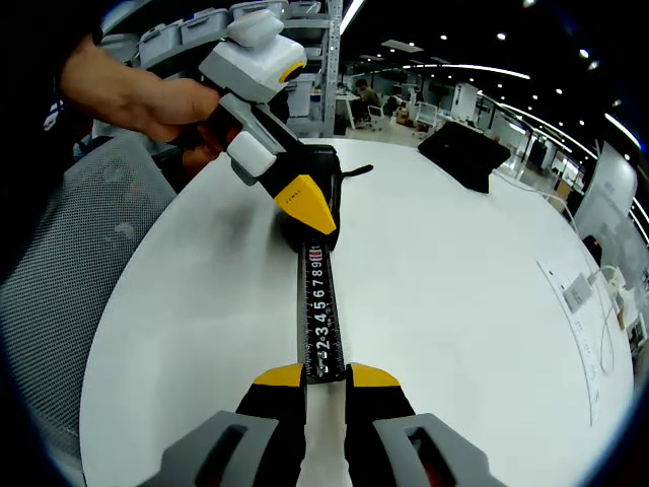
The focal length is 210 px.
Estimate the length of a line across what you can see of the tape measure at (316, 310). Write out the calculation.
Real size ≈ 2.5 cm
Opposite edges: (298, 313), (336, 308)
Size in the image = sqrt((336 - 298)^2 + (313 - 308)^2) = 38 px
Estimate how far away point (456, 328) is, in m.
0.154
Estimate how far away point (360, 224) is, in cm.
24.1
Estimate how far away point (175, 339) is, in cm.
13.1
